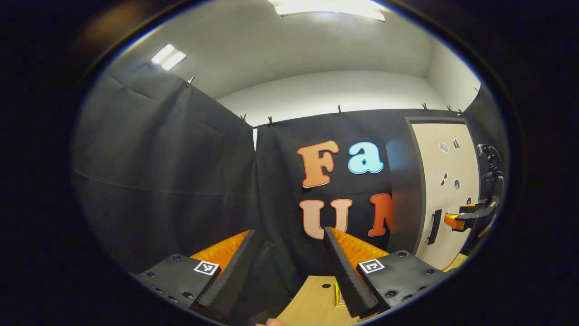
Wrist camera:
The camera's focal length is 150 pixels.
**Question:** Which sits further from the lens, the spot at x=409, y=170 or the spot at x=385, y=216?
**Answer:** the spot at x=385, y=216

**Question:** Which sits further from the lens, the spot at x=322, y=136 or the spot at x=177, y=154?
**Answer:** the spot at x=322, y=136

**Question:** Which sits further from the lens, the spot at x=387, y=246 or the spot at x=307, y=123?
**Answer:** the spot at x=307, y=123

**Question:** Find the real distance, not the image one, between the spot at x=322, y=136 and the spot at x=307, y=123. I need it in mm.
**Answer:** 190mm

